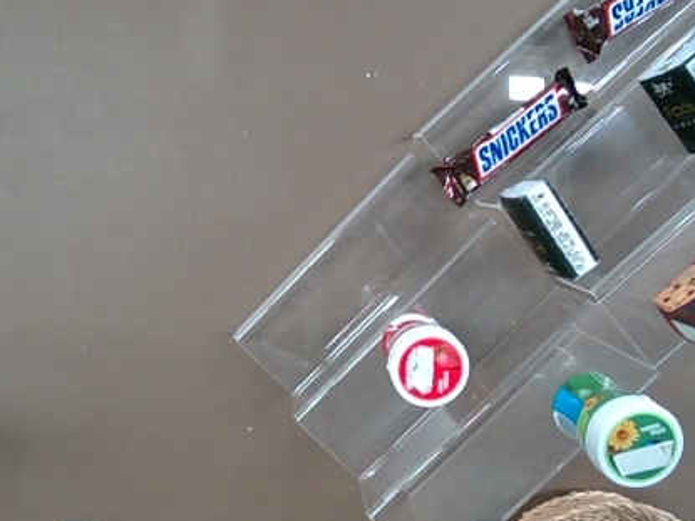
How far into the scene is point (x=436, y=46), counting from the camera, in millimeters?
596 mm or so.

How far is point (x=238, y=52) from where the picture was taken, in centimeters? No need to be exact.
Its depth is about 59 cm.

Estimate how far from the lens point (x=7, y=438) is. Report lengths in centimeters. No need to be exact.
Maybe 60 cm.

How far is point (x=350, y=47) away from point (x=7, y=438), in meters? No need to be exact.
Approximately 0.47 m.

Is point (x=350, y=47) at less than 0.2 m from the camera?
no

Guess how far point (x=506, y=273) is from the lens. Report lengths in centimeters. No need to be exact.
About 61 cm from the camera.

